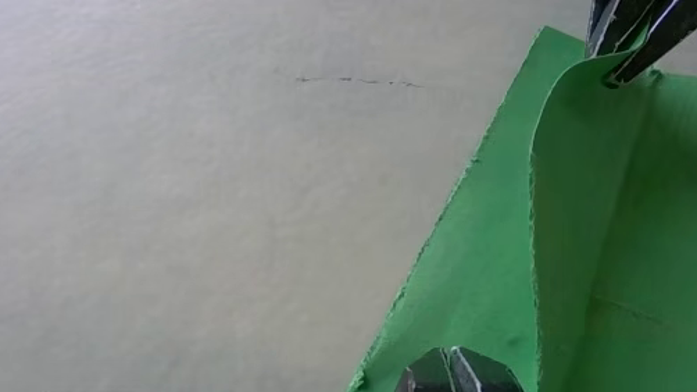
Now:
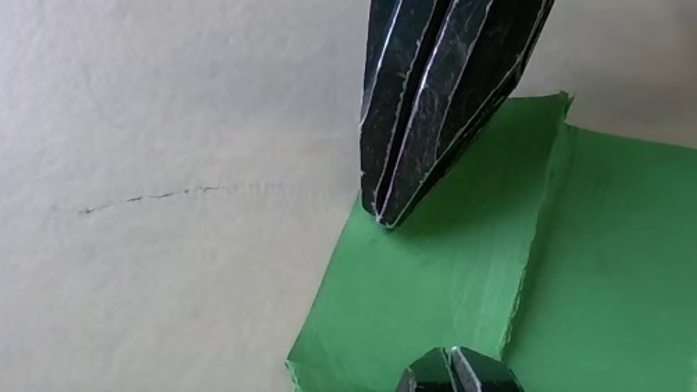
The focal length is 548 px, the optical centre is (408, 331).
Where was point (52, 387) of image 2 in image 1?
[249, 209]
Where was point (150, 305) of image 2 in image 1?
[344, 165]
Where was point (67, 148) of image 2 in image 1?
[294, 26]
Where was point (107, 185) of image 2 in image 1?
[323, 63]
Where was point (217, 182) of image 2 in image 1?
[418, 81]
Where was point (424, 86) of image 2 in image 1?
moved
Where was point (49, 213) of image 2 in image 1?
[270, 74]
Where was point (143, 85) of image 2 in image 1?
out of view
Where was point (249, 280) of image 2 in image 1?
[433, 165]
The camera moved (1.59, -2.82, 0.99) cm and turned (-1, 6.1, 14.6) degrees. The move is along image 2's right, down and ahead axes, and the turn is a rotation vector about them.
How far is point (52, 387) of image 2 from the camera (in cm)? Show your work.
Same point in image 1: (249, 209)
Lens distortion: small
Corrected for the turn = (249, 209) rotated by (1, -6.1, -14.6) degrees = (155, 247)
Shift in y = 247 - 387 = -140 px
Pixels from centre = 247 - 331 = -84 px
Depth = (focal length * move down - pixels from centre * move ahead) / shift = (548 * (-2.82) - (-84) * 0.99) / (-140) = (-1545.36 - (-83.16)) / (-140) = -1462.2 / (-140) = 10.4 cm
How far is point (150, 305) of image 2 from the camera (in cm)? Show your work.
Same point in image 1: (344, 165)
Lens distortion: small
Corrected for the turn = (344, 165) rotated by (1, -6.1, -14.6) degrees = (241, 180)
Shift in y = 180 - 305 = -125 px
Pixels from centre = 180 - 331 = -151 px
Depth = (focal length * move down - pixels from centre * move ahead) / shift = (548 * (-2.82) - (-151) * 0.99) / (-125) = (-1545.36 - (-149.49)) / (-125) = -1395.87 / (-125) = 11.2 cm
